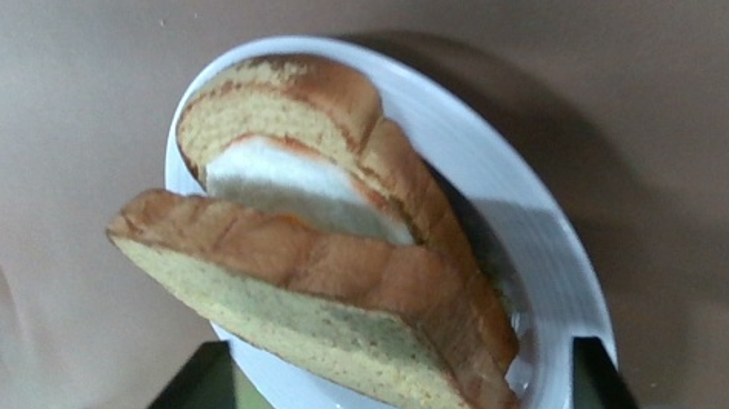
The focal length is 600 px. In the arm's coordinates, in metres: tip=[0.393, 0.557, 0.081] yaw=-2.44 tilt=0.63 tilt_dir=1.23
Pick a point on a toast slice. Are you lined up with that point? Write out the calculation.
Toast slice: at (369, 314)
Going straight down, the gripper lands at: (404, 349)
Error right in the picture ≈ -0.005 m
Error up in the picture ≈ 0.016 m
Picture right, in the arm's axes = (cos(yaw), sin(yaw)) = (cos(-2.44), sin(-2.44)) = (-0.764, -0.645)
Picture up, in the arm's axes = (-sin(yaw), cos(yaw)) = (0.645, -0.764)
Move = error right * picture right + error up * picture up = -0.005 * (-0.764, -0.645) + 0.016 * (0.645, -0.764) = (0.014, -0.009) m
New position = tip + move = (0.393, 0.557) + (0.014, -0.009) = (0.407, 0.548) m
Distance to move = sqrt(0.014^2 + (-0.009)^2) = 0.017 m
Lined up (within 0.02 m)? 0.017 < 0.02, so yes
